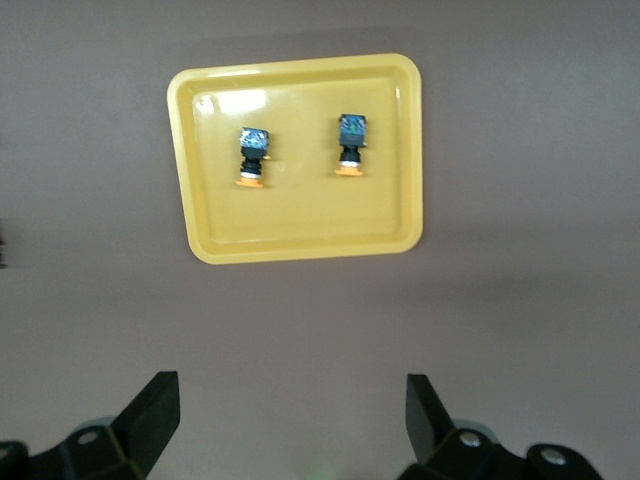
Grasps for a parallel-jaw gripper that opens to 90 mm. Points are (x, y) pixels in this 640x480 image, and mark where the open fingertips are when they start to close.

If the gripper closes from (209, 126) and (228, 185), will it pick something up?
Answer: No

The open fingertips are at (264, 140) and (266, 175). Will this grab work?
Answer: No

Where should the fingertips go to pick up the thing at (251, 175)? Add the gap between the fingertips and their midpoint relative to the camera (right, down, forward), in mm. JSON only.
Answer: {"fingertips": [[238, 156], [276, 159]], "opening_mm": 55, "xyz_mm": [-92, -118, 545]}

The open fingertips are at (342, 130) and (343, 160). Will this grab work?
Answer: No

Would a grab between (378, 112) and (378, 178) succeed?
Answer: No

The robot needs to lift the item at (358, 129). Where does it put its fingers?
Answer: [[331, 145], [371, 146]]

